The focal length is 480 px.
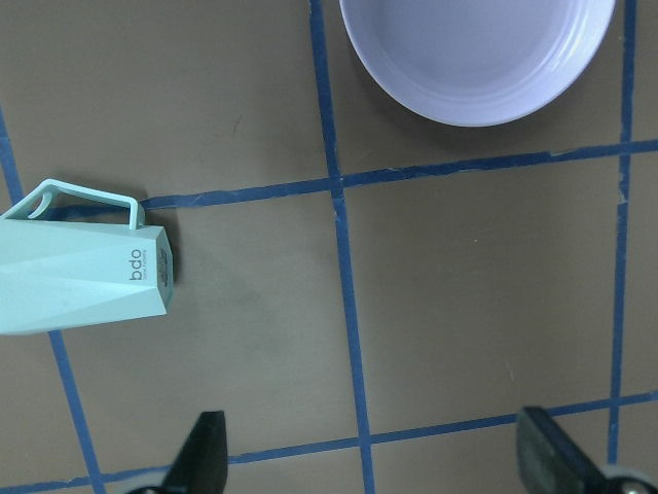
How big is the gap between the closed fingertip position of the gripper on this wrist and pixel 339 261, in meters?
0.240

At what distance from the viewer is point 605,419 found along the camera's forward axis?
457 mm

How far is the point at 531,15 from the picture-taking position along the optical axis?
1.170 feet

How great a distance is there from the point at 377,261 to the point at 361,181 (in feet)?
0.225

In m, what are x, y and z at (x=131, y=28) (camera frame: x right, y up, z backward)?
(-0.143, 0.157, -0.339)

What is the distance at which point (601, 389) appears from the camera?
0.449 metres

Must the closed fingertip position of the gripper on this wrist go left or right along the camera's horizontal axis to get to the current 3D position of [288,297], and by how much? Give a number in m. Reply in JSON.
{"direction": "left", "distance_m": 0.049}

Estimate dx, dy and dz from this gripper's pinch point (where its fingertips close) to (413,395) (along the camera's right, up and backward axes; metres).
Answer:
(0.062, -0.076, -0.273)

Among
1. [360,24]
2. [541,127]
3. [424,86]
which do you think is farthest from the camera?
[541,127]

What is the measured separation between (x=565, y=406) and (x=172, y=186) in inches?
15.93

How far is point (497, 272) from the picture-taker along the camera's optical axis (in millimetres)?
410

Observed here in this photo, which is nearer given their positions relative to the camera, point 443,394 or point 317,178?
point 317,178

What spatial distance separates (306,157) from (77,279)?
0.600ft

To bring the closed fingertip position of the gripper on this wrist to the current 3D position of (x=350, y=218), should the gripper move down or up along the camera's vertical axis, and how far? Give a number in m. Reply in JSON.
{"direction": "up", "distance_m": 0.082}

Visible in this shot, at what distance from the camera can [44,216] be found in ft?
1.194

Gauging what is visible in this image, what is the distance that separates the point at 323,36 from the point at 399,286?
0.206 m

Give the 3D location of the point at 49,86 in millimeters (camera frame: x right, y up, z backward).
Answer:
(-204, 117, -343)

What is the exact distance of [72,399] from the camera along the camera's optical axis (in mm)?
404

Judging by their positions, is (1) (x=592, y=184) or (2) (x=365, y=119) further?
(1) (x=592, y=184)

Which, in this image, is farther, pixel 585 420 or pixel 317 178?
pixel 585 420

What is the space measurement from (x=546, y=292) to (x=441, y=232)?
11.3cm

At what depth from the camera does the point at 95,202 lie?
36.6 centimetres

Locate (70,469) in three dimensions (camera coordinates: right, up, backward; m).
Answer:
(-0.231, -0.195, -0.420)

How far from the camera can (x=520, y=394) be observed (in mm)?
442

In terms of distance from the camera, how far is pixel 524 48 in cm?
36.2

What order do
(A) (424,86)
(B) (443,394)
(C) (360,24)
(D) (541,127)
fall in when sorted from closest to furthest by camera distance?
(C) (360,24) → (A) (424,86) → (D) (541,127) → (B) (443,394)

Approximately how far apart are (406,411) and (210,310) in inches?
7.85
